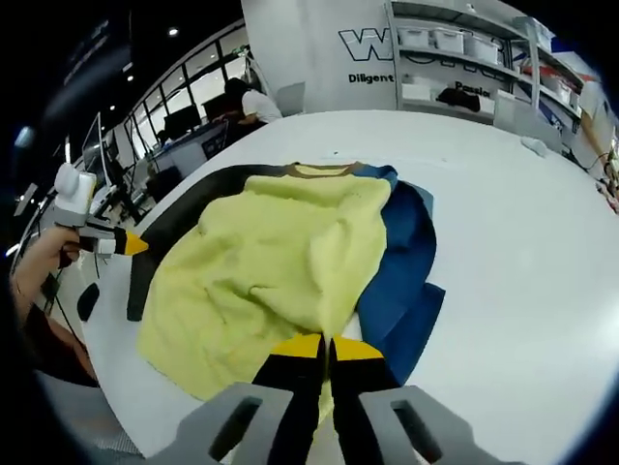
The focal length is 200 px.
Along the camera's viewing axis, the spot at pixel column 240, row 121 is 160 cm out.
Looking at the spot at pixel column 385, row 203 and the spot at pixel column 174, row 356, what sits nearer the lens is the spot at pixel column 174, row 356.
The camera is separated from the spot at pixel column 273, row 171 by 34 cm.
From where the picture was taken, the spot at pixel column 410, row 292 is about 16 cm away.
The distance from the camera to the spot at pixel column 280, row 276 comes out to 17 cm.
From where the picture was taken, the spot at pixel column 268, row 307 is about 16 cm away.
The vector from the spot at pixel column 385, row 203 to the spot at pixel column 273, row 171 has a length of 22 cm.
